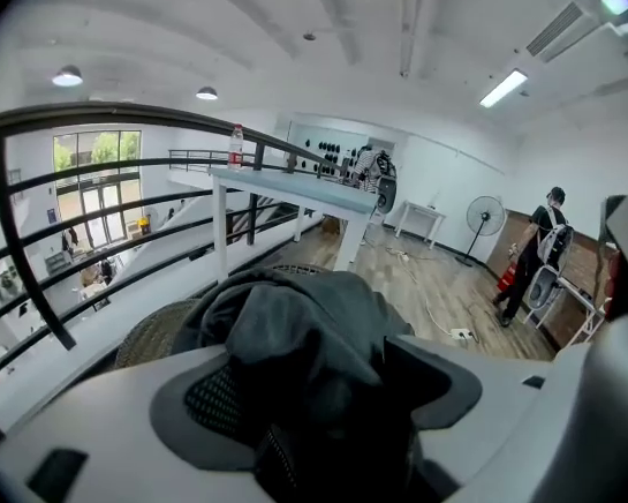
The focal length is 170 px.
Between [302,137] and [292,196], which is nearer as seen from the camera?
[292,196]

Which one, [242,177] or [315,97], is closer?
[242,177]

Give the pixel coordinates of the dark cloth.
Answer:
(296,320)

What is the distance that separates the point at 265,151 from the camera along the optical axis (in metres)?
4.420

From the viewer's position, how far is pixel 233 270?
1160 mm

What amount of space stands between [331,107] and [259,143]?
11.208 feet

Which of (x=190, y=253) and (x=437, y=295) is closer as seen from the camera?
(x=190, y=253)

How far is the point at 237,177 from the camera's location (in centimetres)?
72.7

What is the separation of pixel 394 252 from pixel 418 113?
3084 millimetres

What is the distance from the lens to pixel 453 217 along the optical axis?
325.1cm

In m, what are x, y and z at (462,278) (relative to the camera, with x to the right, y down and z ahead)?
(2.323, 0.415, 2.200)

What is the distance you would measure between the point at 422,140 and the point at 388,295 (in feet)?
11.761

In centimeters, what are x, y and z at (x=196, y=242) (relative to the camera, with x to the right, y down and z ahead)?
(-126.7, -9.8, 169.2)

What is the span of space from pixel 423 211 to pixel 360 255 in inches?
87.66

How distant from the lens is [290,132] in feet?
17.119

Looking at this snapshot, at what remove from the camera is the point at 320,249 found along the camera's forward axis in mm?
1929

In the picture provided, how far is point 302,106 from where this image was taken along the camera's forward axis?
350.9cm

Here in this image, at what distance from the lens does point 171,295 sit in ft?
2.661
